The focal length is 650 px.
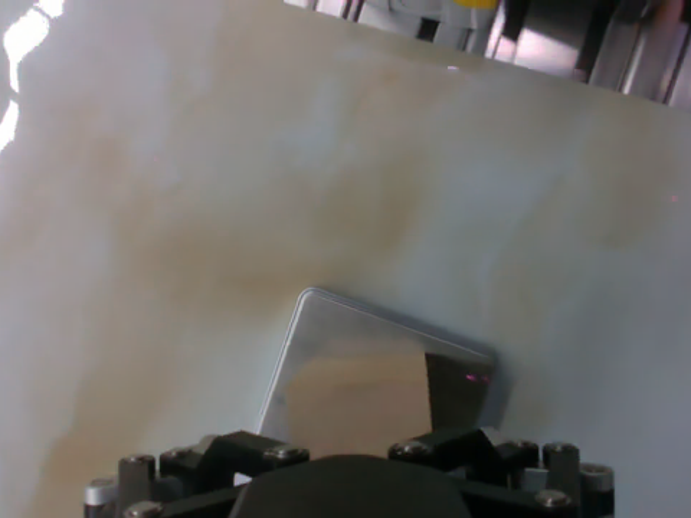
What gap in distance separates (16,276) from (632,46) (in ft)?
1.117

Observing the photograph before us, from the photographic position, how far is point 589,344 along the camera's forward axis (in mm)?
325

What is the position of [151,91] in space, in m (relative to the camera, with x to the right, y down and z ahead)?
(-0.101, -0.088, 0.343)

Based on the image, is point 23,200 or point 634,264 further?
point 23,200

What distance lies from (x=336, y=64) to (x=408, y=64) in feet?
0.121

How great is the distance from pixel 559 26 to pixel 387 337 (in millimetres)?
179

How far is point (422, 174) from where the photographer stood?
331 mm

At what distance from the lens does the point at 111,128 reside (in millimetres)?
345

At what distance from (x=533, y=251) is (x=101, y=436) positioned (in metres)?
0.247

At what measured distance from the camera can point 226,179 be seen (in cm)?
34.1

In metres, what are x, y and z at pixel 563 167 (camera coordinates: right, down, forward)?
(0.109, -0.046, 0.324)

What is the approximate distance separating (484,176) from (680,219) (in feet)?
0.321

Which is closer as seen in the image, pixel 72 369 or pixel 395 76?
pixel 395 76

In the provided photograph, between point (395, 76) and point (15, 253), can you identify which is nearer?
point (395, 76)

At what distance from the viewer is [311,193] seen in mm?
337

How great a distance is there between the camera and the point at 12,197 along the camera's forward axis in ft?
1.154

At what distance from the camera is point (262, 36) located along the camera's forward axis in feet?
1.103

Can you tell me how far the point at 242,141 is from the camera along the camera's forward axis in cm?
33.9

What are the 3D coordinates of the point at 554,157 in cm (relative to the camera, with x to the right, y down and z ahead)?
(10.5, -5.1, 32.4)

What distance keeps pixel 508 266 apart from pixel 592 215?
4.8 centimetres

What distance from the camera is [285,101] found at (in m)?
0.336
